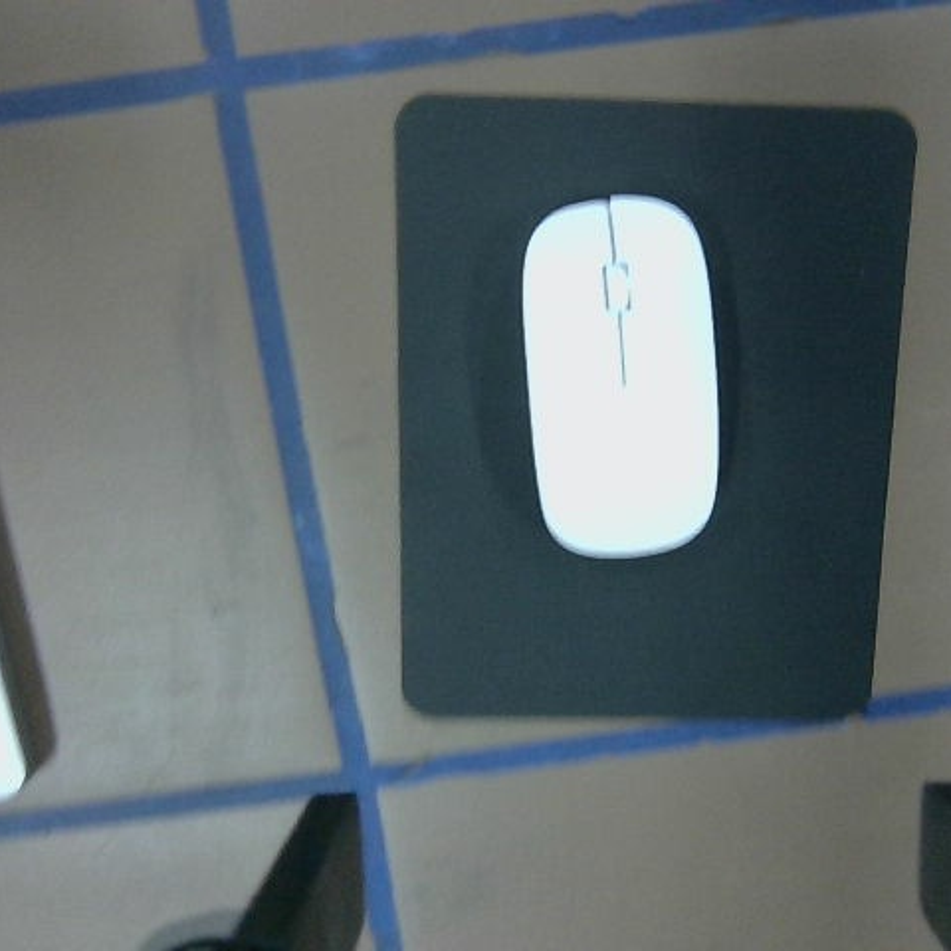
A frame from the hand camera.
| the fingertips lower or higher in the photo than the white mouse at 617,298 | lower |
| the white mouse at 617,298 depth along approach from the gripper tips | 147 mm |
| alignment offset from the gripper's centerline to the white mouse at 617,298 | right: 4 mm, then up: 99 mm |
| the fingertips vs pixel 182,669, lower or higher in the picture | lower |
